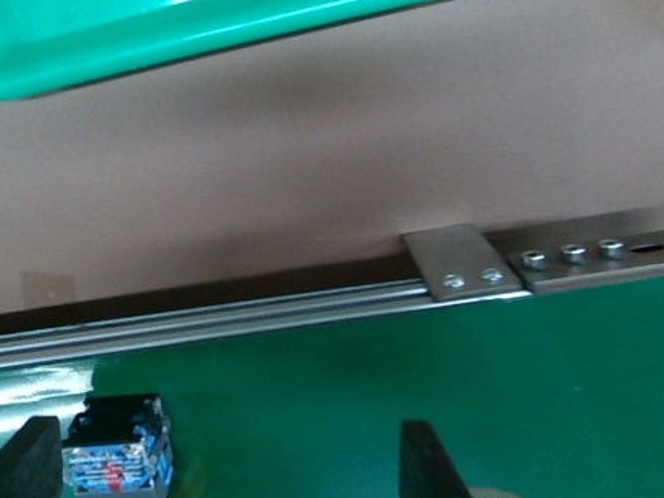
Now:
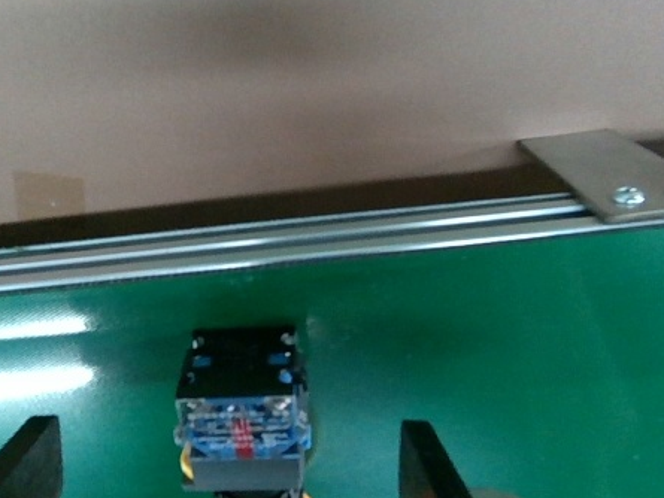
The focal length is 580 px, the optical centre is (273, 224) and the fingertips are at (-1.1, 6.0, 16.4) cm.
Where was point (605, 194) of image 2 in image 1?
[439, 279]
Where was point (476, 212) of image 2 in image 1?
[340, 297]
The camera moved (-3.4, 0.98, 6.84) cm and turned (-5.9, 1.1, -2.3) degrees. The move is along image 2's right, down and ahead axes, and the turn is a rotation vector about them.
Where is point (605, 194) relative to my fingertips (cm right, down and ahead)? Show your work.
Match in image 1: (439, 279)
Lens distortion: small
Without the rotation = (439, 279) rotated by (5.9, -1.1, 2.3) degrees = (425, 225)
Shift in x = 425 - 605 = -180 px
Pixels from centre = 425 - 273 = 152 px
Depth = (focal length · move right - pixels from centre · move ahead) / shift = (580 · (-3.4) - 152 · 6.84) / (-180) = (-1972 - 1039.68) / (-180) = -3011.68 / (-180) = 16.7 cm
Right of the camera = (x - centre x) · depth / focal length = (605 - 273) · 16.7 / 580 = 9.6 cm
Down from the camera = (y - centre y) · depth / focal length = (194 - 224) · 16.7 / 580 = -0.9 cm
Offset = (right, down, depth) - fingertips = (9.6, -0.9, 16.7) - (-1.1, 6.0, 16.4) = (10.7, -6.9, 0.3) cm
Between the fingers? no
